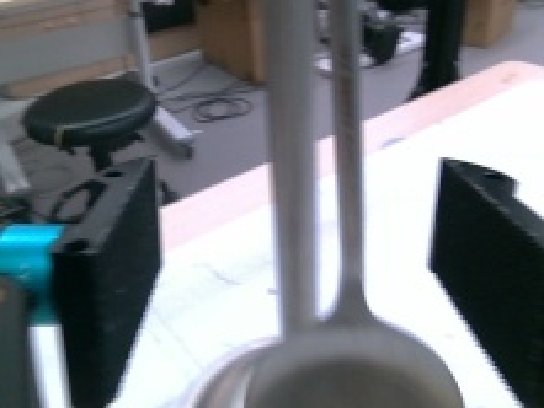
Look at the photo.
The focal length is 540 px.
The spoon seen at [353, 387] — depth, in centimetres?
12.3 cm
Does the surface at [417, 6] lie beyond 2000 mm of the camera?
yep
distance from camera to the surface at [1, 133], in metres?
1.895 m
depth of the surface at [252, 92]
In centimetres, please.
244.9 cm
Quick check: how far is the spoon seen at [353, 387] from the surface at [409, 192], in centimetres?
40.8 cm
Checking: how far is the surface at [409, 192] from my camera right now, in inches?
20.1 in
